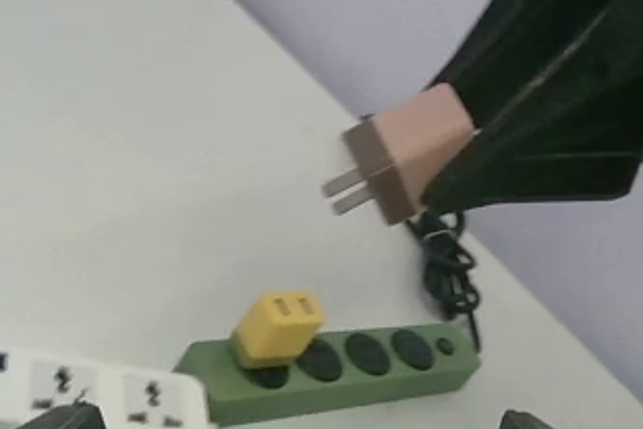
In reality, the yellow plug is 2.3 inches wide.
